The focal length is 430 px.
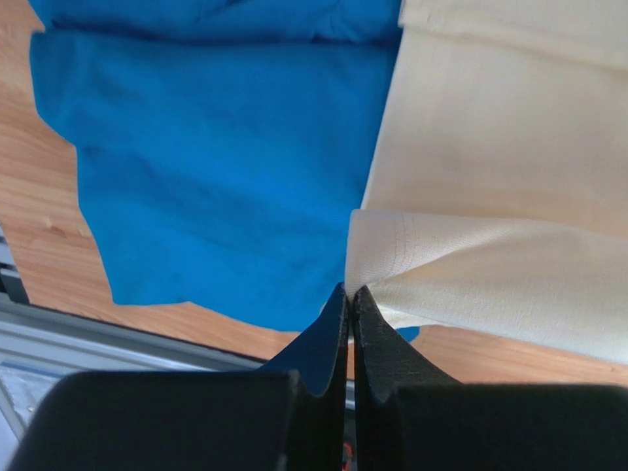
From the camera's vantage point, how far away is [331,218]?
219 mm

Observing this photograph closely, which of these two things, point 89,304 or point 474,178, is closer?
point 474,178

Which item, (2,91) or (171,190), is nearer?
(171,190)

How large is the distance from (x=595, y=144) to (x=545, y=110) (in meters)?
0.029

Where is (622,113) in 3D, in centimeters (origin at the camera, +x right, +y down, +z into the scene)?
(13.6, -5.4, 17.4)

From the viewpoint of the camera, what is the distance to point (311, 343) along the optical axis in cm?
9.3

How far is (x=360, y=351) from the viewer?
0.290ft

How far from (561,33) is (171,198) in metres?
0.192

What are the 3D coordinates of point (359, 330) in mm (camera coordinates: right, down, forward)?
(11, 23, 100)

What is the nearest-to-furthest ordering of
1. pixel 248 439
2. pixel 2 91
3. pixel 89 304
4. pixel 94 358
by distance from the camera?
pixel 248 439 < pixel 2 91 < pixel 89 304 < pixel 94 358

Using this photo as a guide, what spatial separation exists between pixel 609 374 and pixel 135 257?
327mm

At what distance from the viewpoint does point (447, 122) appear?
183 mm

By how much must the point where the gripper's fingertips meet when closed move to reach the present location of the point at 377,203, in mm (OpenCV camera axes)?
(16, -35, 47)

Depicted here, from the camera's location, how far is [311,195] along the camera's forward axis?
211mm

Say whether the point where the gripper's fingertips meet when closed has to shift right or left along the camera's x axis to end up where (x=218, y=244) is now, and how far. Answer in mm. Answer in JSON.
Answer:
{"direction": "left", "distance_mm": 63}

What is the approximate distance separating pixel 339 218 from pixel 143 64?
109 mm

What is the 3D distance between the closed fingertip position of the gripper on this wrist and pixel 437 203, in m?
0.072

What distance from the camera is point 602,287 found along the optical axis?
15.0 centimetres

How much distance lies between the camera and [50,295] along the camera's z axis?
0.351 metres

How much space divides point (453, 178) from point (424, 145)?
0.020m

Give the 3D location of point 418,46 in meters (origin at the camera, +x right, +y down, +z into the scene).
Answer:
(0.044, -0.078, 0.173)

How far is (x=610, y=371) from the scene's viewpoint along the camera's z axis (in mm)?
284

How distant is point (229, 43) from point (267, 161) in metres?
0.054

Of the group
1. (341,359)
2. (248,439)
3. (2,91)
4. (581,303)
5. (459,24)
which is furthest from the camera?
(2,91)

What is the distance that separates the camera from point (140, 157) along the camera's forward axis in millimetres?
215

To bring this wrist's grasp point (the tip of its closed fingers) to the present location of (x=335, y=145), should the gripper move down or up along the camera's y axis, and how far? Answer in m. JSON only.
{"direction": "up", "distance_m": 0.061}

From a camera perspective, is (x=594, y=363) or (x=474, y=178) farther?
(x=594, y=363)
